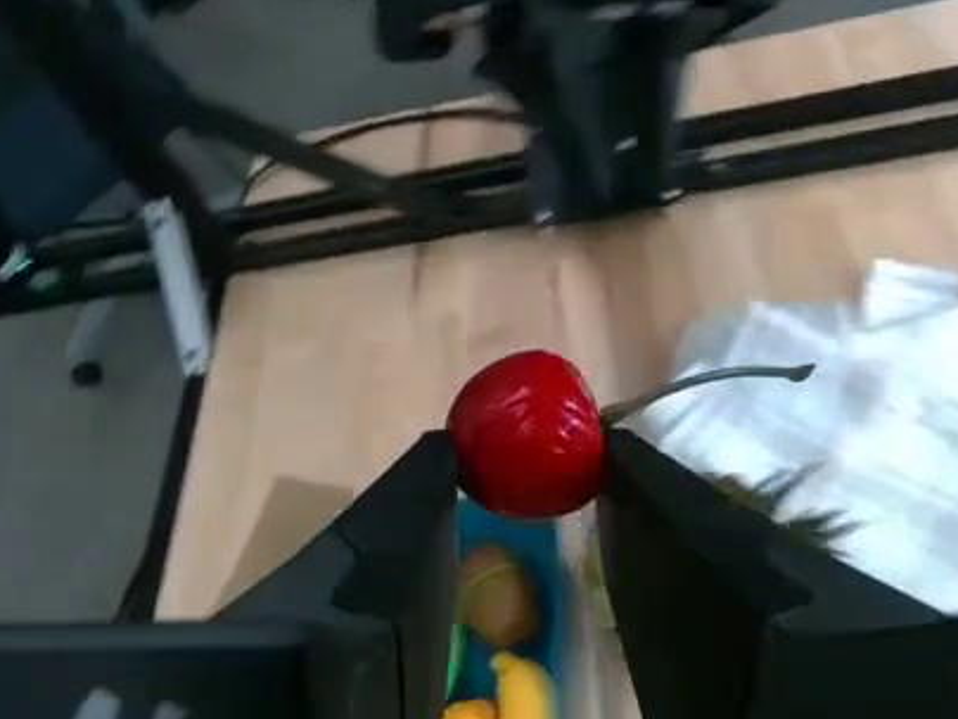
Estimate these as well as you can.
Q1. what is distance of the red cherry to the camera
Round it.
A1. The red cherry appears at a camera distance of 10 cm.

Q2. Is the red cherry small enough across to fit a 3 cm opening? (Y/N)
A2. Y.

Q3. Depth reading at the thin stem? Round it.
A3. In camera coordinates, the thin stem has a depth of 51 cm.

